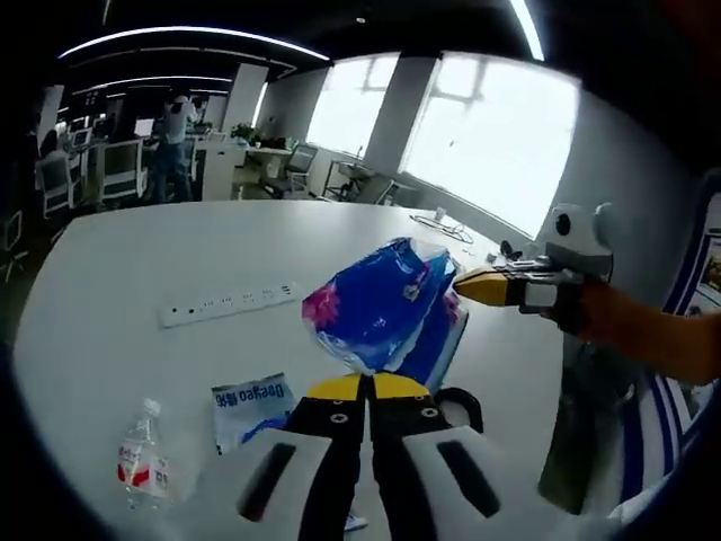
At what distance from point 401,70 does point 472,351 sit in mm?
3413

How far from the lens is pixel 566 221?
0.174 metres

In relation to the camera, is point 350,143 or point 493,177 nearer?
point 493,177

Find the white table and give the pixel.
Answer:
(124, 271)

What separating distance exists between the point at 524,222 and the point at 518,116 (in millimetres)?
1081

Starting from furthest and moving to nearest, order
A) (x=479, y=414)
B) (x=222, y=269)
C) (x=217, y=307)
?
(x=222, y=269) > (x=217, y=307) > (x=479, y=414)

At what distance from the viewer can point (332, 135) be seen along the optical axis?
11.586 feet

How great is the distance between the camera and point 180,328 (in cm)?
28.1

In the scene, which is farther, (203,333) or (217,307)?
(217,307)

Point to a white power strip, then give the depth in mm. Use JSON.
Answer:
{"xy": [225, 304], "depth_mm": 364}

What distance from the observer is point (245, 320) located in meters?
0.354

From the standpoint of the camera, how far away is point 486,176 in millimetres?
2035

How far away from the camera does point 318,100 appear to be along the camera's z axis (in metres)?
3.652

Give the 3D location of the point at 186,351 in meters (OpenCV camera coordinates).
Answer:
(-0.263, 0.121, 0.255)

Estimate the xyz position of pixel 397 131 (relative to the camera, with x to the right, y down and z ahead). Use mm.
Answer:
(369, -1707, 2611)

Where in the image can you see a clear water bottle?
(141, 462)

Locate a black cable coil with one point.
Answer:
(460, 408)

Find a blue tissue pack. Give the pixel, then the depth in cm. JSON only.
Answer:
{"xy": [383, 307], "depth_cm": 14.4}

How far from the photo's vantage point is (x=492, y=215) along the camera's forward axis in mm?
2032

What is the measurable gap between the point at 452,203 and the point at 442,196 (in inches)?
5.73

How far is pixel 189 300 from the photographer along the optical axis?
1.096 ft

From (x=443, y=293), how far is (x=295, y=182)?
2.915 m

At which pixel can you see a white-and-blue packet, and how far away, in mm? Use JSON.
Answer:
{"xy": [250, 404], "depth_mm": 224}
